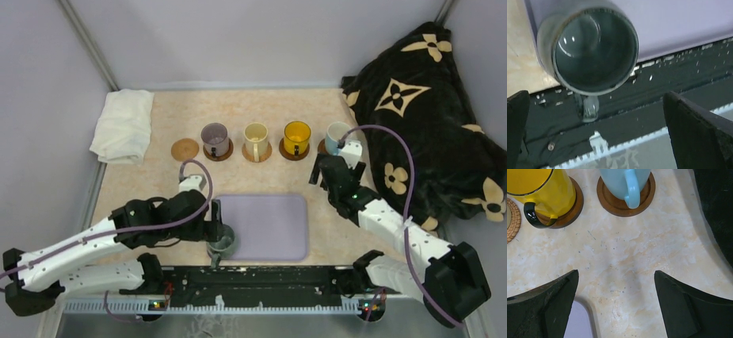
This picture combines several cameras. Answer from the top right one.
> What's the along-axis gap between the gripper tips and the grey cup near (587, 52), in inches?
Around 4.3in to go.
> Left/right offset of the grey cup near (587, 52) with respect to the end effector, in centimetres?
Estimate: 1.1cm to the left.
